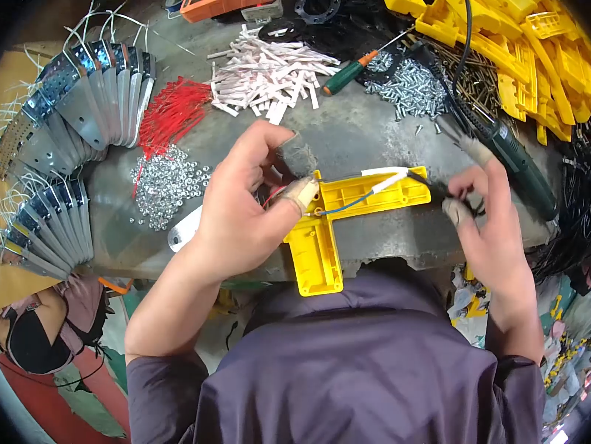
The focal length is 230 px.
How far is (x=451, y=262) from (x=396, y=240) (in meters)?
0.085

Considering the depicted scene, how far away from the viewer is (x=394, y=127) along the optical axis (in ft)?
0.711

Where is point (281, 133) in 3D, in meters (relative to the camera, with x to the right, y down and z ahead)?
(-0.009, -0.054, 0.132)

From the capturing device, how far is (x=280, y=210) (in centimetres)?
15.0

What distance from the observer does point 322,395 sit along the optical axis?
0.456 ft

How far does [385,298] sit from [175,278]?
236mm

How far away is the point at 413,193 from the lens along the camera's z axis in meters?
0.192

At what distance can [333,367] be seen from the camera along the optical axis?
156 millimetres

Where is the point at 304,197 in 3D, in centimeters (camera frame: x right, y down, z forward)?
(0.6, -1.7, 15.6)

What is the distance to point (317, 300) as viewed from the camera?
277 millimetres

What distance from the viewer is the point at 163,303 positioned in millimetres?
182

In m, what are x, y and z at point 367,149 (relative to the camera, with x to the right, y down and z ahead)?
(0.076, -0.078, 0.224)

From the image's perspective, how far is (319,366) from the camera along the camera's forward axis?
0.522 ft

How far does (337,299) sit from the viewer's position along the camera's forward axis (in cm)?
26.9
